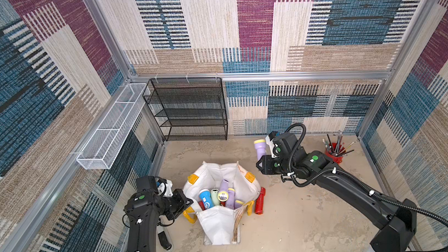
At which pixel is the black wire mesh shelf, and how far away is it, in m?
(183, 112), 1.132 m
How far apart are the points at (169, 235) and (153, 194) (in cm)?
35.7
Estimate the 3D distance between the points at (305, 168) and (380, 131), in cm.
77.0
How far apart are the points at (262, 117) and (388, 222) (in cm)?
85.2
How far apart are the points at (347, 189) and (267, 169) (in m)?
0.262
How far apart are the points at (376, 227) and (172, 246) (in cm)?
73.6
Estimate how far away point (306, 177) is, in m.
0.547
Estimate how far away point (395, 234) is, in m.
0.426
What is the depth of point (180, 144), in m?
1.209
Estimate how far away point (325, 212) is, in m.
0.937
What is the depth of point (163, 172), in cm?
108.9
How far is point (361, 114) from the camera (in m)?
1.175
